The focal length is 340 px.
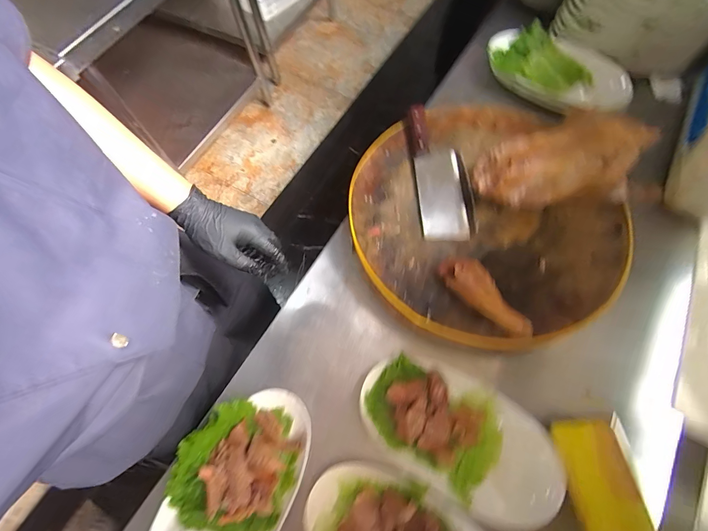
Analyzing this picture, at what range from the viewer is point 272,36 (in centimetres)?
182.3

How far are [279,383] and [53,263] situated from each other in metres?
0.39

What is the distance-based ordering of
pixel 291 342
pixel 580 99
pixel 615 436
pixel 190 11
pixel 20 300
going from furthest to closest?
pixel 190 11 > pixel 580 99 > pixel 291 342 > pixel 615 436 > pixel 20 300

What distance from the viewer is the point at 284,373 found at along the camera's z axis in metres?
0.58

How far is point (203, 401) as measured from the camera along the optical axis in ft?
1.92

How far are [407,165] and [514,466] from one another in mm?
522

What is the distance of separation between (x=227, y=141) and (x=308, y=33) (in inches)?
31.97

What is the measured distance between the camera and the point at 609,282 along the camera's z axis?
0.51 meters

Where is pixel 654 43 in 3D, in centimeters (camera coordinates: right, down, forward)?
(59.2, -43.9, 67.5)

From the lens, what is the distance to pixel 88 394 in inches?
9.27

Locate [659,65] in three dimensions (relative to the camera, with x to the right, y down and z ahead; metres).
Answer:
(0.636, -0.417, 0.714)

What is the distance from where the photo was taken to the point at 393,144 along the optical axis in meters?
0.68

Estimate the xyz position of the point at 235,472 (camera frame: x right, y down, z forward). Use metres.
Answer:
(-0.165, 0.289, 0.480)

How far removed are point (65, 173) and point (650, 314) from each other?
816 mm

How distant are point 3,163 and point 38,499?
1663 millimetres

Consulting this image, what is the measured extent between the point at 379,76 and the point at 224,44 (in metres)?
0.88

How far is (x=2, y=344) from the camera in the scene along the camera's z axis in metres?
0.20

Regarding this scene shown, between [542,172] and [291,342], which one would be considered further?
[291,342]

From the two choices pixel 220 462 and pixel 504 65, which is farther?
pixel 504 65

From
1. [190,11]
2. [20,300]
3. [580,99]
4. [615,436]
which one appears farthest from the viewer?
[190,11]

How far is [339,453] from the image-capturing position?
1.720 ft

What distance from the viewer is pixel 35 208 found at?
9.78 inches

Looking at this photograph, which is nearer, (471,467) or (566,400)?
(471,467)
